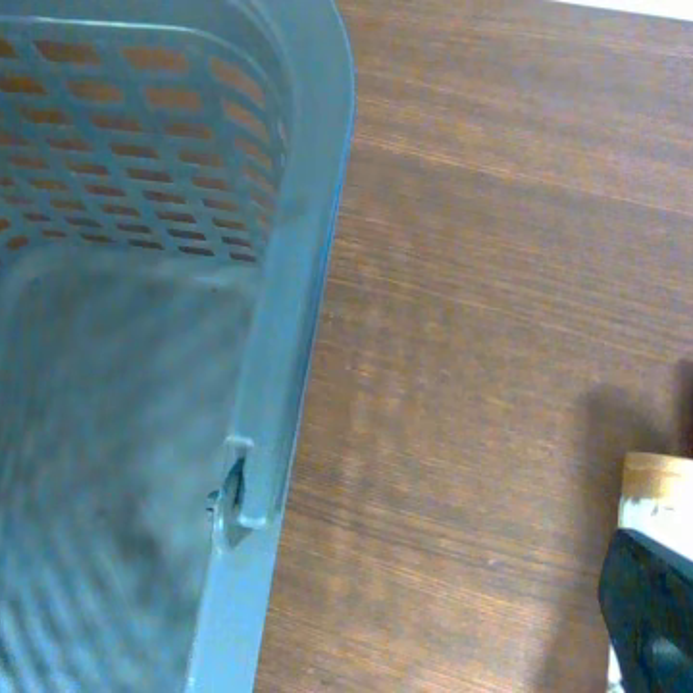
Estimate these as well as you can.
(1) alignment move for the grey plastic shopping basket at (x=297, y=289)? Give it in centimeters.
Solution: right by 0.0, up by 1.9
